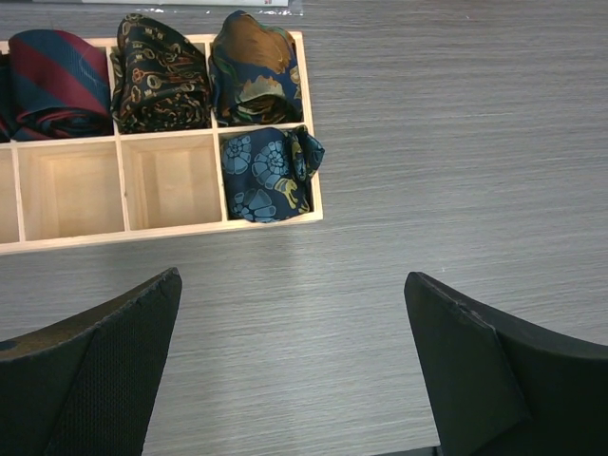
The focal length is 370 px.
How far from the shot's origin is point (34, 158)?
298 millimetres

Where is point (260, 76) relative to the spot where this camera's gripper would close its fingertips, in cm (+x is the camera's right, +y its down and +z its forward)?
(-2.8, -12.9, 11.8)

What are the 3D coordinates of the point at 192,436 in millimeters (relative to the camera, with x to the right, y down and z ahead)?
(-103, 188, 337)

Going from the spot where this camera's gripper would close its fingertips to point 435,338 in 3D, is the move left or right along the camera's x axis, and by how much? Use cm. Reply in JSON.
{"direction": "right", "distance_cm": 4.5}

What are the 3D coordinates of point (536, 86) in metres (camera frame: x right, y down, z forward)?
(0.249, -0.154, 0.396)

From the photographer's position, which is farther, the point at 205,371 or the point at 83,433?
the point at 205,371

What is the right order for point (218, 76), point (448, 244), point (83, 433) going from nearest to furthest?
1. point (83, 433)
2. point (218, 76)
3. point (448, 244)

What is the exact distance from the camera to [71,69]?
261 mm

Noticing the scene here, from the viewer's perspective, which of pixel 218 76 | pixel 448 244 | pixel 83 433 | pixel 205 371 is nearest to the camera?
pixel 83 433

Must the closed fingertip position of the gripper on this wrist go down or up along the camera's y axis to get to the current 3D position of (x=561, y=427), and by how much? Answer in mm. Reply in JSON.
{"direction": "down", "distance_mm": 17}

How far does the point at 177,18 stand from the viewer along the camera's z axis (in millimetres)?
347

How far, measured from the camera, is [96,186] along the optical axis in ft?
1.085

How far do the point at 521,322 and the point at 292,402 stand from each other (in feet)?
0.984

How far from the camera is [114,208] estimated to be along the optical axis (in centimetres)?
33.3

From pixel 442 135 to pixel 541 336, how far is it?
0.336 m

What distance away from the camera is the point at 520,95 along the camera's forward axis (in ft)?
1.291

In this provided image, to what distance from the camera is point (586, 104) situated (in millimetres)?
404

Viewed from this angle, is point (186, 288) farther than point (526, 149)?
No

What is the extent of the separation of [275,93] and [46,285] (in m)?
0.260

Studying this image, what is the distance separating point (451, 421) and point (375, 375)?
27.0 cm

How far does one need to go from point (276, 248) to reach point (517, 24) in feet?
1.151

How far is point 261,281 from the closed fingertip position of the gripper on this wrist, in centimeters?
20.6

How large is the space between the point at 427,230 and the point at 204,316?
23.1 centimetres

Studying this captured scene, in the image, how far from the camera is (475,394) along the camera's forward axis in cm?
9.3

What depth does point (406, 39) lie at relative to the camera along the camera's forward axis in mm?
378

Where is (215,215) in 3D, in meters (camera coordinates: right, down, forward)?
(-0.083, -0.014, 0.345)

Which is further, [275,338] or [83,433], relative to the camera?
[275,338]
